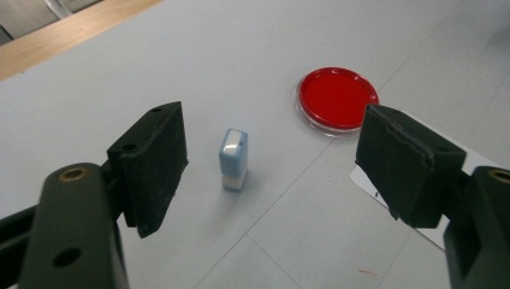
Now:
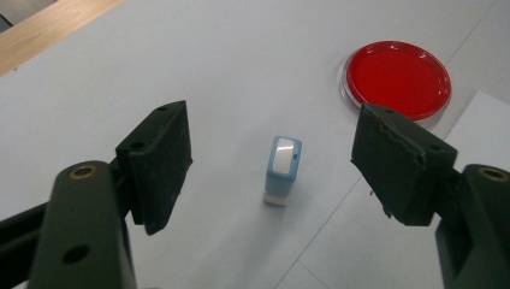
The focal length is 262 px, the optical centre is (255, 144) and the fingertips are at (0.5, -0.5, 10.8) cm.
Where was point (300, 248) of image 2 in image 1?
[248, 225]
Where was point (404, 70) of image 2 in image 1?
[344, 90]
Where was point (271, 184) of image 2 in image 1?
[224, 166]
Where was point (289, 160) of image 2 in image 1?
[236, 146]
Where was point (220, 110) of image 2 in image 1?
[195, 115]
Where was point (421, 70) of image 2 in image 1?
[357, 91]
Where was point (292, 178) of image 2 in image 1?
[238, 159]
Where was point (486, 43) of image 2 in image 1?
[412, 74]
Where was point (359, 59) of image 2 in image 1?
[309, 81]
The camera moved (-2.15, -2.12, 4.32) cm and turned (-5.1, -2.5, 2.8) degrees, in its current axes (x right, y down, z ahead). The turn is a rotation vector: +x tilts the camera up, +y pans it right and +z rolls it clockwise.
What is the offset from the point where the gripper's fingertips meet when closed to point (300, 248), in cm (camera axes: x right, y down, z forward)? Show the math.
In image 1: (248, 225)
Lens distortion: small
Without the rotation = (248, 225) rotated by (5.1, 2.5, -2.8) degrees = (263, 200)
Shift in y = 200 − 248 = -48 px
Pixels from centre = 200 − 144 = 56 px
Depth = (focal length × move down − pixels from centre × move ahead) ÷ shift = (262 × (-2.12) − 56 × 4.32) ÷ (-48) = (-555.44 − 241.92) ÷ (-48) = -797.36 ÷ (-48) = 16.6 cm
Right of the camera = (x − centre x) × depth ÷ focal length = (300 − 255) × 16.6 ÷ 262 = 2.9 cm
Down from the camera = (y − centre y) × depth ÷ focal length = (248 − 144) × 16.6 ÷ 262 = 6.6 cm
From the fingertips = (right, down, depth) − fingertips = (2.9, 6.6, 16.6) − (0.5, -0.5, 10.8) = (2.4, 7.1, 5.8) cm
Is that point where the fingertips would close? no
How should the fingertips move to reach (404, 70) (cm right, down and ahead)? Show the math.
In image 1: (344, 90)
Lens distortion: small
Without the rotation = (344, 90) rotated by (5.1, 2.5, -2.8) degrees = (356, 59)
Shift in x = 356 − 404 = -48 px
Pixels from centre = 356 − 255 = 101 px
Depth = (focal length × move right − pixels from centre × move ahead) ÷ shift = (262 × (-2.15) − 101 × 4.32) ÷ (-48) = (-563.3 − 436.32) ÷ (-48) = -999.62 ÷ (-48) = 20.8 cm
Right of the camera ≈ 12.0 cm
Down from the camera ≈ -5.9 cm
From the fingertips = (right, down, depth) − fingertips = (12.0, -5.9, 20.8) − (0.5, -0.5, 10.8) = (11.5, -5.4, 10.0) cm
Is that point where the fingertips would close? no
